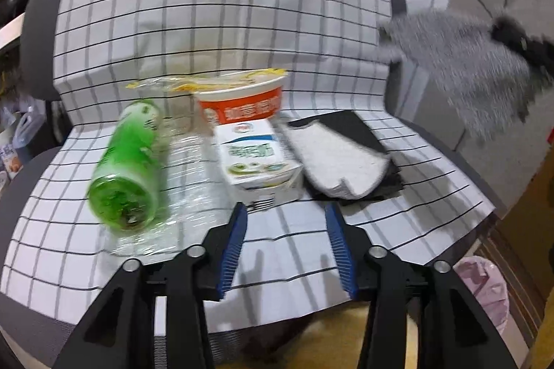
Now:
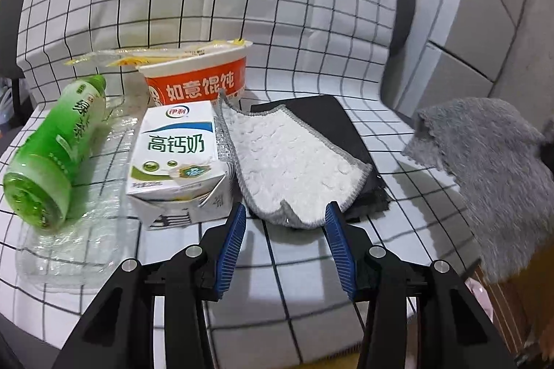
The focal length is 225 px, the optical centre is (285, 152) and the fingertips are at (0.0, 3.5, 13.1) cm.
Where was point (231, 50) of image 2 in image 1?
[277, 79]
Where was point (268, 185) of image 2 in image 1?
[324, 175]
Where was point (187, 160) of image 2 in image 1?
[264, 161]
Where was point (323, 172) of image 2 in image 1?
[357, 164]
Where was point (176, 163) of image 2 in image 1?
[257, 164]
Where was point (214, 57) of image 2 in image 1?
[266, 85]
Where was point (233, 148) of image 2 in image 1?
[296, 151]
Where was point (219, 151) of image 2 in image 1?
[285, 154]
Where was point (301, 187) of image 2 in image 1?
[345, 175]
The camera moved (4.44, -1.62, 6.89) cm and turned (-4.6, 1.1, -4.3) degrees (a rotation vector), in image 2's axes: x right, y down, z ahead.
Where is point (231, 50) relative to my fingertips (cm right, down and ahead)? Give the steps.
In image 1: (277, 79)
Lens distortion: too large to triangulate
Depth by eye ≈ 20.2 cm
Right of the camera ≈ -5.3 cm
Down from the camera ≈ -10.2 cm
From the fingertips = (right, down, depth) - fingertips = (-5.3, -10.2, 20.2) - (0.0, 3.5, 13.1) = (-5.3, -13.7, 7.1) cm
Between the fingers? no
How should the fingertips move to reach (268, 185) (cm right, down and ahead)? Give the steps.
In image 1: (324, 175)
Lens distortion: small
Without the rotation = (324, 175) rotated by (4.6, -1.1, 4.3) degrees = (318, 159)
Parallax in x = 318 - 268 = 50 px
Pixels from centre = 318 - 285 = 33 px
Depth = (focal length * move right - pixels from centre * move ahead) / parallax = (225 * 4.44 - 33 * 6.89) / 50 = (999 - 227.37) / 50 = 771.63 / 50 = 15.4 cm
Right of the camera = (x - centre x) * depth / focal length = (268 - 285) * 15.4 / 225 = -1.2 cm
Down from the camera = (y - centre y) * depth / focal length = (185 - 152) * 15.4 / 225 = 2.3 cm
From the fingertips = (right, down, depth) - fingertips = (-1.2, 2.3, 15.4) - (0.0, 3.5, 13.1) = (-1.2, -1.2, 2.3) cm
Between the fingers? no
